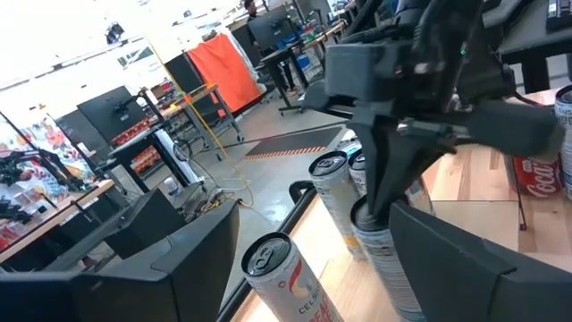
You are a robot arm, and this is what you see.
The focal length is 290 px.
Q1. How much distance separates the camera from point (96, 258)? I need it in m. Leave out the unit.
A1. 2.87

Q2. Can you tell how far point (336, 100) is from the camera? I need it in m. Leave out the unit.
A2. 0.26

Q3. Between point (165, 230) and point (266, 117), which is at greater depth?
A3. point (266, 117)

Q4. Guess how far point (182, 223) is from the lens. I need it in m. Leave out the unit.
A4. 2.73

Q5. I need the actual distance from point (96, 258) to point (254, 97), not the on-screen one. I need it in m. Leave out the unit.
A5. 3.94

